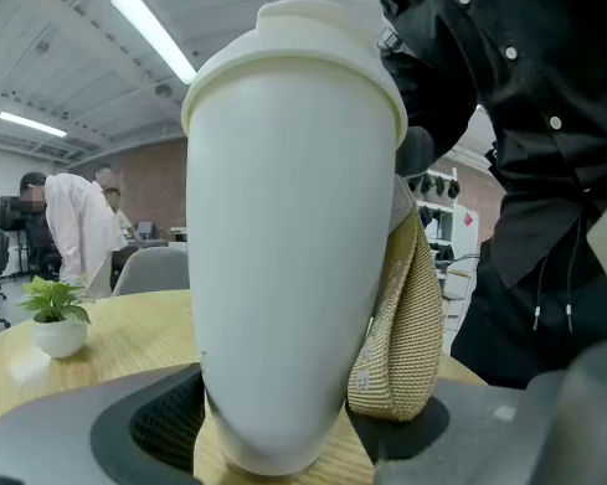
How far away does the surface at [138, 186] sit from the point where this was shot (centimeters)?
That's 271.0 cm.
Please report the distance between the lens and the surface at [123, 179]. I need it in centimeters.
269.5 cm, roughly.
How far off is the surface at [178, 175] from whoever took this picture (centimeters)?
275.4 cm.
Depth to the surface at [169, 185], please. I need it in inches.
It's roughly 108.1 in from the lens.
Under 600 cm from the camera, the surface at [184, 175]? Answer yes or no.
yes
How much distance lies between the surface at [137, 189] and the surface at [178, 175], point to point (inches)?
Roughly 37.8 in.
